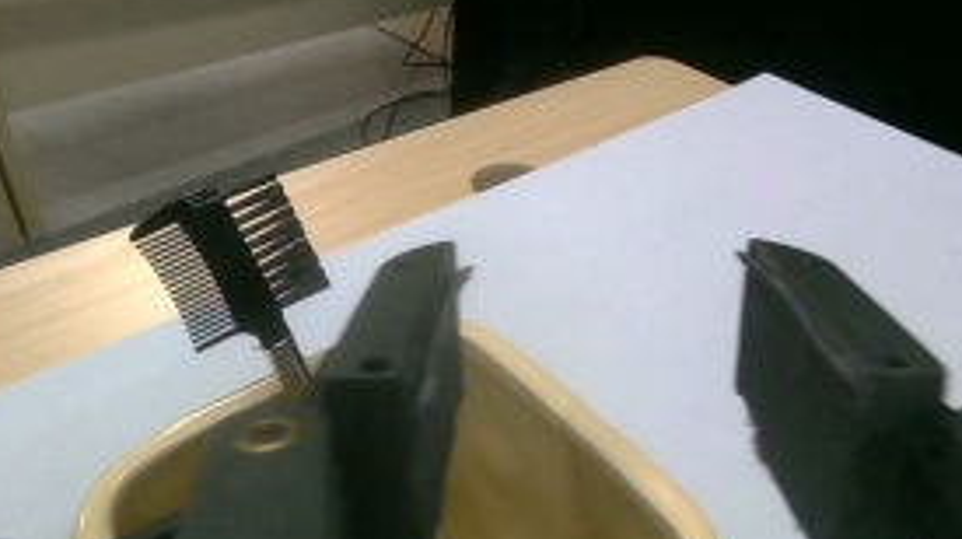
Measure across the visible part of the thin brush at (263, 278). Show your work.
Real size ~ 2.4 cm
Opposite edges: (186, 325), (312, 250)
Apparent size = sqrt((312 - 186)**2 + (325 - 250)**2) = 147 px
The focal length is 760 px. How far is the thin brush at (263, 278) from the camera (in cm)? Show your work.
Distance = focal length * real size / apparent size = 760 * 2.4 / 147 = 12.4 cm
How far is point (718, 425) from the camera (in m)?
0.290
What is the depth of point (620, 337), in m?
0.323
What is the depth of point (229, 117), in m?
1.657
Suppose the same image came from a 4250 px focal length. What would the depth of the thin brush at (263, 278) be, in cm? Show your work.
Distance = focal length * real size / apparent size = 4250 * 2.4 / 147 = 69.4 cm
